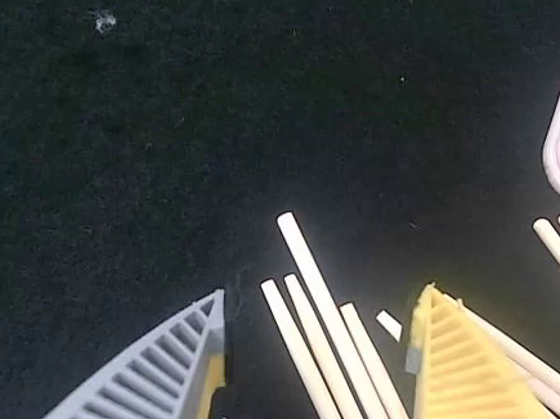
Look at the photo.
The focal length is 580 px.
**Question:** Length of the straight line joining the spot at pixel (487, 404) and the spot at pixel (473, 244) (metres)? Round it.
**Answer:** I get 0.11 metres.

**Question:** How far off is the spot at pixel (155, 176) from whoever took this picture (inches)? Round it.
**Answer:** It's roughly 8 inches from the lens.

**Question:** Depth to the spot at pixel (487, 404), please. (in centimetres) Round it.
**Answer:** Approximately 10 centimetres.

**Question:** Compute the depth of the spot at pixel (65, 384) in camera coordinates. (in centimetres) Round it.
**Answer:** Depth: 17 centimetres.

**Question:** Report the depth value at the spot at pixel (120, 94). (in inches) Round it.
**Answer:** Looks like 8 inches.

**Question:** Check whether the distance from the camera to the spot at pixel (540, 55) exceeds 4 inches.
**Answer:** yes

